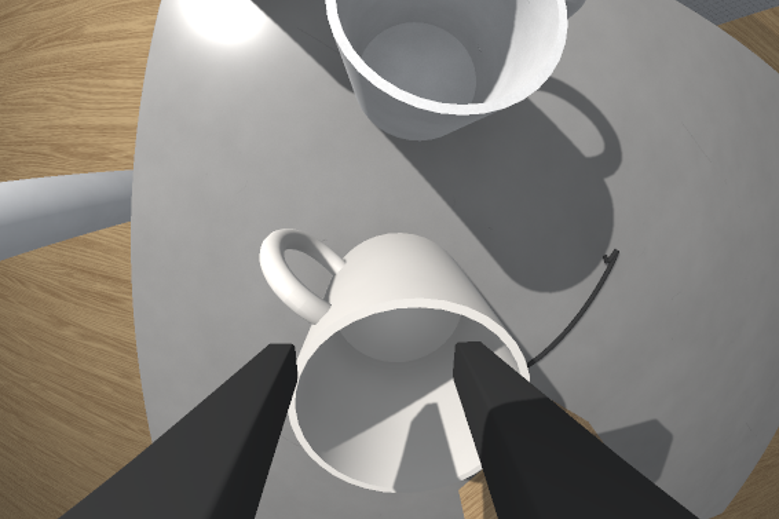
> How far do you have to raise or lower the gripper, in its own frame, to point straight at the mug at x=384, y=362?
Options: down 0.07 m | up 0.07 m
down 0.07 m
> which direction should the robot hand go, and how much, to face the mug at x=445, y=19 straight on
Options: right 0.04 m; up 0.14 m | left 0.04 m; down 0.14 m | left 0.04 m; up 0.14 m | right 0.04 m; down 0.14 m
right 0.04 m; up 0.14 m
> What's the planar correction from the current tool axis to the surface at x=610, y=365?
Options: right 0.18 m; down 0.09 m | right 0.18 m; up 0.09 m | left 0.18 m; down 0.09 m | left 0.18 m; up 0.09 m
right 0.18 m; down 0.09 m
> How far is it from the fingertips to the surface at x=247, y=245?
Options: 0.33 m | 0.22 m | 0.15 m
0.15 m
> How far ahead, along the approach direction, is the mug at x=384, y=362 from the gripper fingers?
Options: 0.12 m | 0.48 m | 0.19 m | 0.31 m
0.12 m
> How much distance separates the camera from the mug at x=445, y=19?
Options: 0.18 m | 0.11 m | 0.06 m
0.18 m
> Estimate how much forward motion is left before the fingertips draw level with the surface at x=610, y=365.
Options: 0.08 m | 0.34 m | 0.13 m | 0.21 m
0.13 m
